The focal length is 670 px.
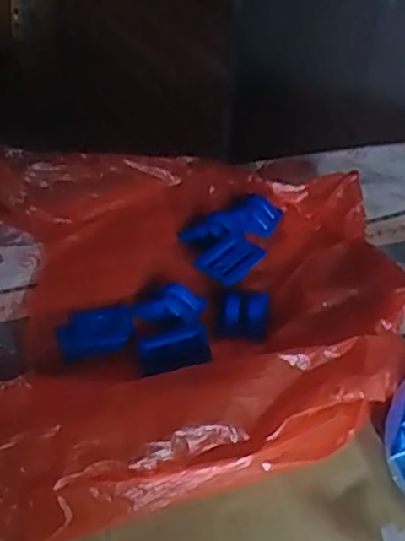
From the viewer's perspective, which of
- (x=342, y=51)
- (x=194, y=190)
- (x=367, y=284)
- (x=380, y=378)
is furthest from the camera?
(x=342, y=51)

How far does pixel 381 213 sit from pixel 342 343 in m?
0.21

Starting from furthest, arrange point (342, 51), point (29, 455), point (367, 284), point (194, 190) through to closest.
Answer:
point (342, 51), point (194, 190), point (367, 284), point (29, 455)

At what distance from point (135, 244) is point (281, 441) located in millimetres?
230

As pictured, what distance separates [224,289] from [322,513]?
0.18 metres

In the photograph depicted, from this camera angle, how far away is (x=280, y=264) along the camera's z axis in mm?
512

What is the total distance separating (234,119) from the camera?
114.1cm

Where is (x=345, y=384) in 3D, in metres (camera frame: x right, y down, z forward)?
(0.078, 0.063, 0.376)

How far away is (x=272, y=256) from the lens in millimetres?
520

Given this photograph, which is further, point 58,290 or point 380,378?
point 58,290

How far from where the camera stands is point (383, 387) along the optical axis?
387 mm

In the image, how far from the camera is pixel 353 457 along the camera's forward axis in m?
0.37

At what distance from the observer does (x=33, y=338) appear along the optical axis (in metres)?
0.46

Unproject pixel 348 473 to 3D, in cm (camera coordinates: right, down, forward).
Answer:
(7.9, 11.1, 36.8)

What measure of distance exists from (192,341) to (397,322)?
135mm

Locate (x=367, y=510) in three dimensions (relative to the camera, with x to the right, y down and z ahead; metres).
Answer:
(0.086, 0.126, 0.354)

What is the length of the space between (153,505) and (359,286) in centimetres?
21.8

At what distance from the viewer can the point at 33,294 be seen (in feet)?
1.60

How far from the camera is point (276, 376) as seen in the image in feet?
1.27

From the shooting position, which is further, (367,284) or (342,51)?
(342,51)

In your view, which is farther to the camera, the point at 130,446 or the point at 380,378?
the point at 380,378

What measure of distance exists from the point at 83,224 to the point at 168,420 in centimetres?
23.7

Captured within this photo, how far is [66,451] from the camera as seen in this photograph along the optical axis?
0.34 meters
